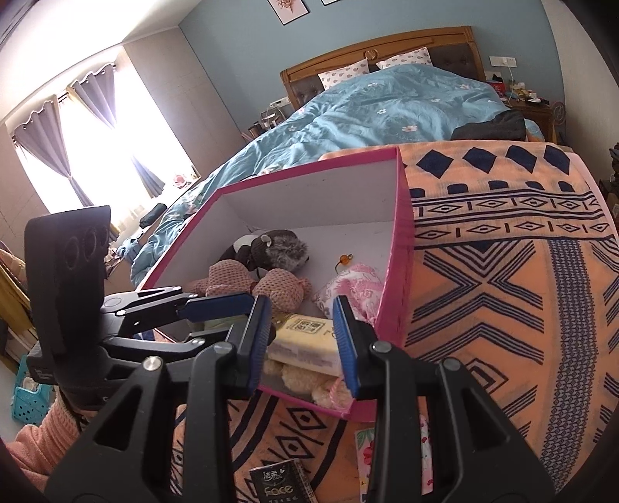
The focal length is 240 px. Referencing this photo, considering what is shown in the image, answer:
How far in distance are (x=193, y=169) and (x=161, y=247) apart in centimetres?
163.5

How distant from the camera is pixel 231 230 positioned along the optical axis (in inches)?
14.45

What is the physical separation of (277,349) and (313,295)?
0.094 m

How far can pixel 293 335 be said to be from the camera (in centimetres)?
16.9

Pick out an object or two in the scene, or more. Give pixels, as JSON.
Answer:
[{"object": "floral-print packet", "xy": [368, 457]}, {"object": "peach knit sleeve", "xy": [43, 437]}]

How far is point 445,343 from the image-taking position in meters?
0.163

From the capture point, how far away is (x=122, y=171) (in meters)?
1.795

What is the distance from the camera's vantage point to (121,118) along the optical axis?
162.8 cm

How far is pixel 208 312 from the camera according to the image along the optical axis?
0.525ft

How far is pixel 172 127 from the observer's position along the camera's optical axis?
6.321ft

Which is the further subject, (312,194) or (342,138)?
(342,138)

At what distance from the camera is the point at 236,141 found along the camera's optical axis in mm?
2553

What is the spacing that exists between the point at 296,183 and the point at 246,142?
105.20 inches

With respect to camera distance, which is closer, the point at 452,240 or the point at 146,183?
the point at 452,240

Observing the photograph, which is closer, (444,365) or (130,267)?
(444,365)

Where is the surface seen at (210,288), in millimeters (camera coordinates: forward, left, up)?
(224, 90, -45)

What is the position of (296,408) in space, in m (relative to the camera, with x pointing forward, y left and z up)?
(0.181, 0.004, -0.151)

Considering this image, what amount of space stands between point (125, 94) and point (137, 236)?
150.1 centimetres
